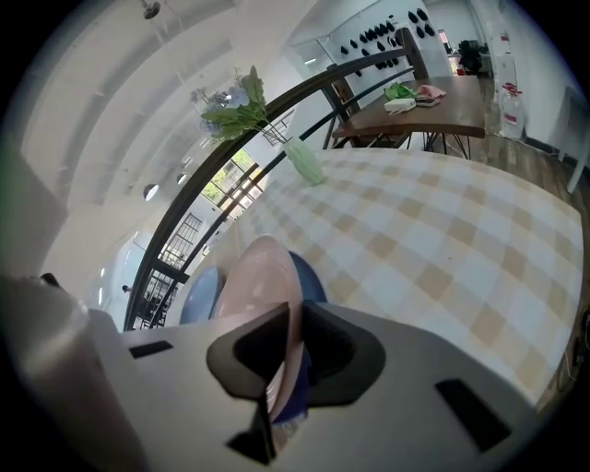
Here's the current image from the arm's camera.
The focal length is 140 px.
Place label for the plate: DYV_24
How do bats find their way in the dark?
Many bats use echolocation, listening for echoes of their own calls.

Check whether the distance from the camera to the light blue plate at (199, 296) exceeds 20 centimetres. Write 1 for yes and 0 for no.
1

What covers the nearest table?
It is covered with a beige and white checkered tablecloth.

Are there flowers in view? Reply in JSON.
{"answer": "yes"}

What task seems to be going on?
The gripper seems to be picking up or placing a pink plate.

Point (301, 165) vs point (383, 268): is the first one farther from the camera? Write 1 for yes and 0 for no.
1

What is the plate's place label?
DYV_24

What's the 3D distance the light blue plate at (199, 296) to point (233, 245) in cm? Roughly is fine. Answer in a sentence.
That's roughly 20 centimetres.

